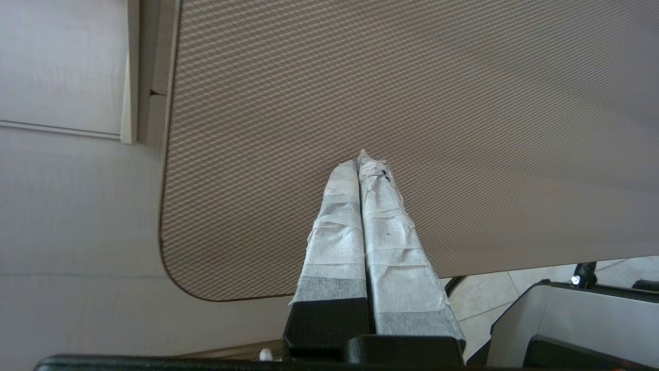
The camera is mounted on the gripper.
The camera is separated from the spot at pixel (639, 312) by 47.6 cm.
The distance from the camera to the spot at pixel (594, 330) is 51.8 cm.
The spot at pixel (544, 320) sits 58.2 cm from the camera.
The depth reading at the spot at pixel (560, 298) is 56.0 cm.
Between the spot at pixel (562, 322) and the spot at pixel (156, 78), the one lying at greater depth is the spot at pixel (156, 78).
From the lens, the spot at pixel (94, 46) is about 99.3 cm away.
